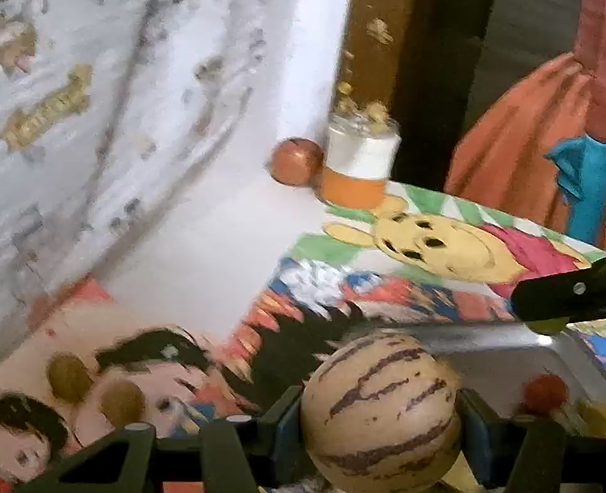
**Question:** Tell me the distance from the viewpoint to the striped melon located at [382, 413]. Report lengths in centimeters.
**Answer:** That's 11.7 cm.

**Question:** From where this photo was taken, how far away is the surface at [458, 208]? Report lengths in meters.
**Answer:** Looks like 0.575 m.

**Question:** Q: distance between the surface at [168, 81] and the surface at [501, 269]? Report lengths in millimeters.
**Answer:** Looks like 371 mm.

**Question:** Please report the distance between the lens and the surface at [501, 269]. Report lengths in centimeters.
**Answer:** About 46.1 cm.

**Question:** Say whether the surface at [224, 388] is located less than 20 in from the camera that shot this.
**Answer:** yes

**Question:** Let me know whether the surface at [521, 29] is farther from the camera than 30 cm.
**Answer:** yes

